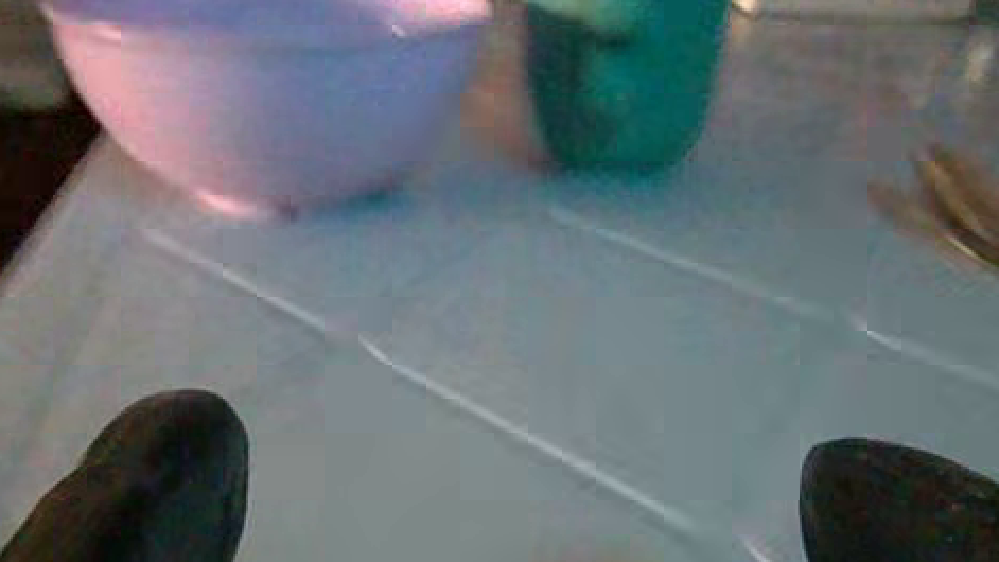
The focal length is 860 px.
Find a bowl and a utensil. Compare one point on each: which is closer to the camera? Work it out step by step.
Bowl: pixel (274, 90), depth ≈ 23.1 cm
Utensil: pixel (966, 213), depth ≈ 27.6 cm
Compare the depths: 23.1 < 27.6
Answer: bowl
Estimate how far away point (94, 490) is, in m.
0.074
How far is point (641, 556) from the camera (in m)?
0.164
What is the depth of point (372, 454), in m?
0.183
